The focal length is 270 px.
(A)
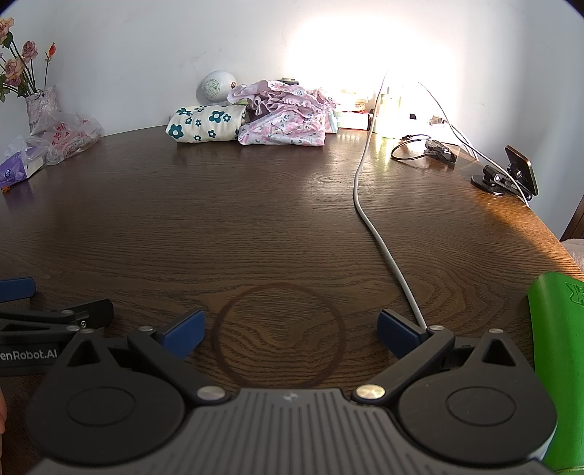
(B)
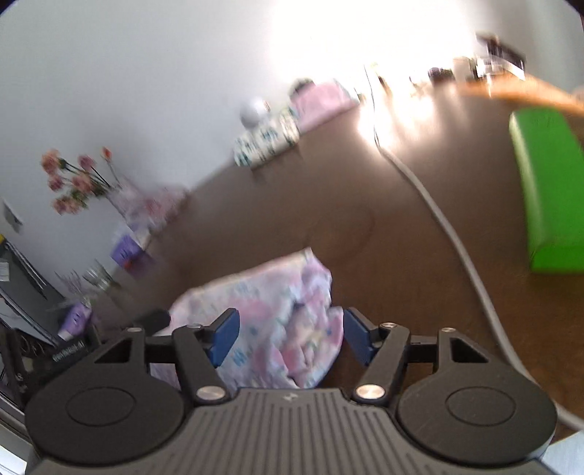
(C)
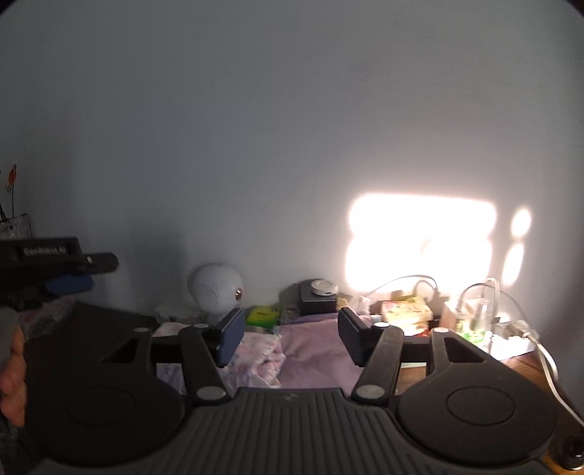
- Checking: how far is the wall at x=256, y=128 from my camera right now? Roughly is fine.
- Maybe 39 centimetres.
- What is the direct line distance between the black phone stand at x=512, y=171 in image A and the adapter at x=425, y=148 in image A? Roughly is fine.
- 18 centimetres or so.
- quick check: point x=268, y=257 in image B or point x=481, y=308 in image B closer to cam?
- The nearer one is point x=481, y=308 in image B.
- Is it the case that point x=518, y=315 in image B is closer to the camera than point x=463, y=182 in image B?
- Yep
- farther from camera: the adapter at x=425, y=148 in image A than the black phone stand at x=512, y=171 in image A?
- Yep
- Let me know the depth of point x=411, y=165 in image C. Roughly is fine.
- Around 38 centimetres.
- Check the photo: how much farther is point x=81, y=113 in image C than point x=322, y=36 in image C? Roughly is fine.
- Approximately 8 centimetres.
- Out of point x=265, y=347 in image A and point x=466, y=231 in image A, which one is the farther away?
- The farther one is point x=466, y=231 in image A.
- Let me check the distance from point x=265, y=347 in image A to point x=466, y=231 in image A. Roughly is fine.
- Somewhere around 23 centimetres.
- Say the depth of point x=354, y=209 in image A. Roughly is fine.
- 27 centimetres, roughly.
